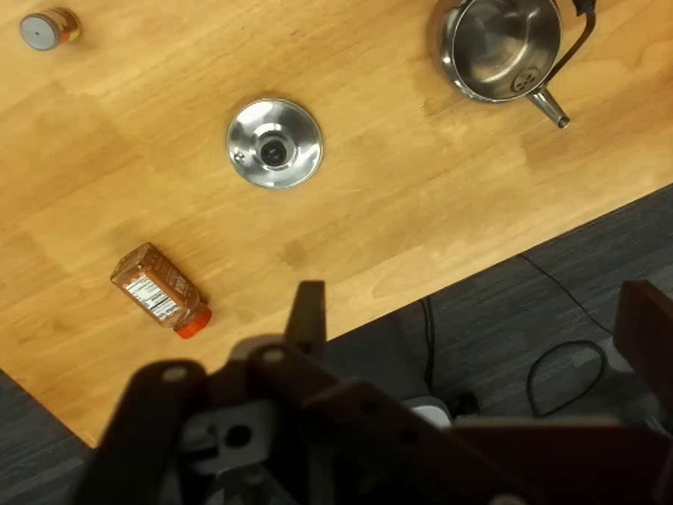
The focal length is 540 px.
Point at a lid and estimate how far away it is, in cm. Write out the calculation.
Location: (202, 316)
Endpoints: (181, 337), (210, 309)
Size in pixels = √((210 - 181)² + (337 - 309)²) = 40 px
Actual size ≈ 4.3 cm
Depth = focal length · actual size / size in pixels = 540 · 4.3 / 40 = 58.0 cm
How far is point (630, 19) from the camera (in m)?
0.541
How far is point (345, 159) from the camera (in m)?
0.574
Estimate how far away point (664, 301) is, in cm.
14.2
